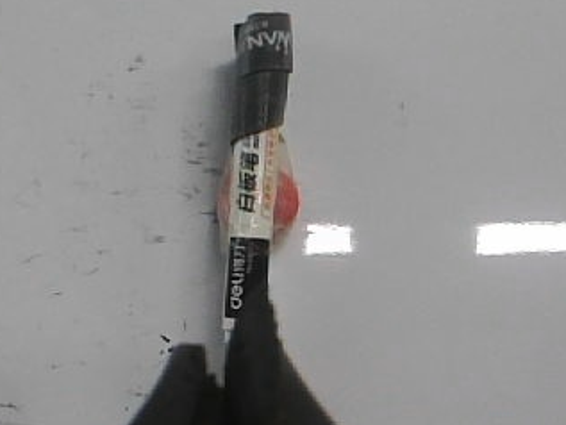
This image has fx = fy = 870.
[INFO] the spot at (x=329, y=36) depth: 33.5 cm.
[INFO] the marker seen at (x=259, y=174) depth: 27.6 cm.
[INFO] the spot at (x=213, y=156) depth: 32.9 cm.
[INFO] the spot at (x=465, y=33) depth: 33.8 cm.
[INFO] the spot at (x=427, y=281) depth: 32.9 cm.
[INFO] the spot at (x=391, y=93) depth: 33.4 cm.
